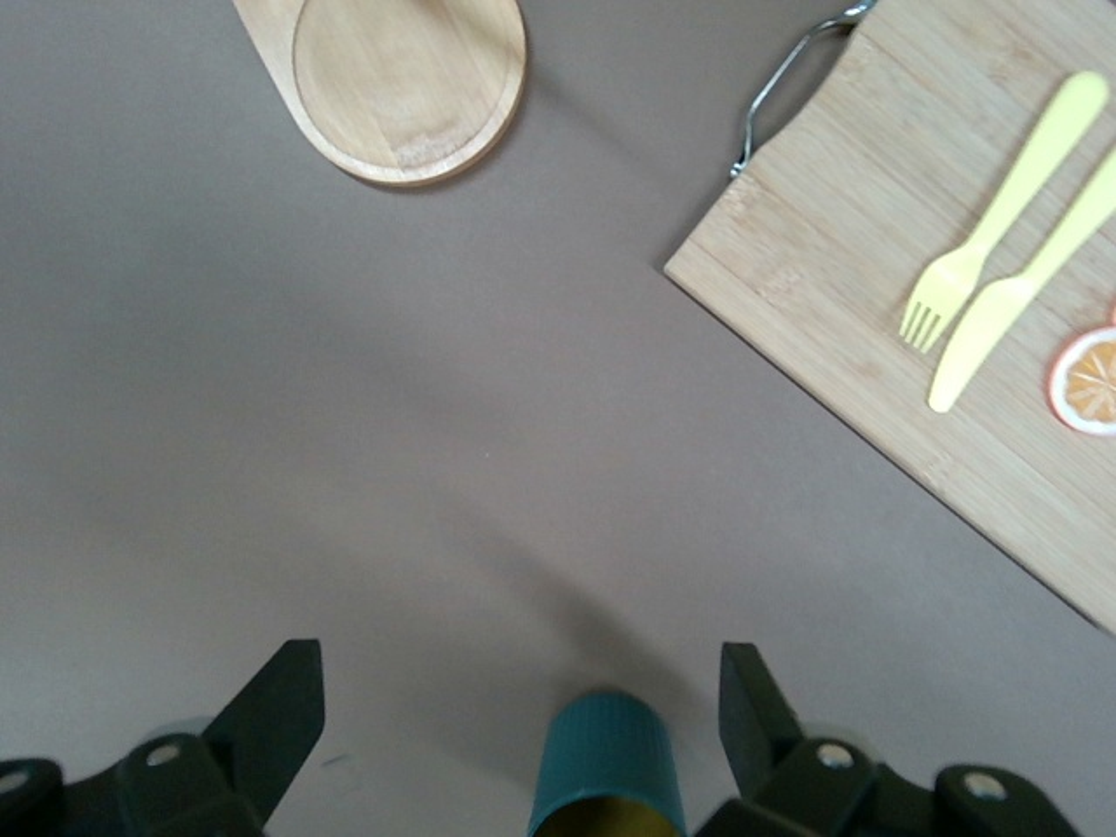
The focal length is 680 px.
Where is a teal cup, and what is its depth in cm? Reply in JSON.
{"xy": [605, 783], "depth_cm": 31.8}
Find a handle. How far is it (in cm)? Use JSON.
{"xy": [1078, 100], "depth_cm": 33.7}
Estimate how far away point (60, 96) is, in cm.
38.9
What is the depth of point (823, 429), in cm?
38.2
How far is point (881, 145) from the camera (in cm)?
34.9
